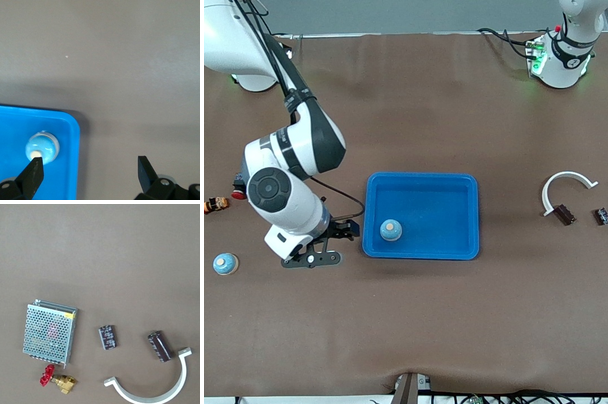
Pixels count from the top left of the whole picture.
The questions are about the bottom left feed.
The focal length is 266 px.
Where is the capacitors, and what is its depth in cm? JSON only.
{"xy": [108, 338], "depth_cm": 55.7}
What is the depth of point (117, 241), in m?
0.53
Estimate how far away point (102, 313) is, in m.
0.57
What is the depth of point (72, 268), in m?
0.56
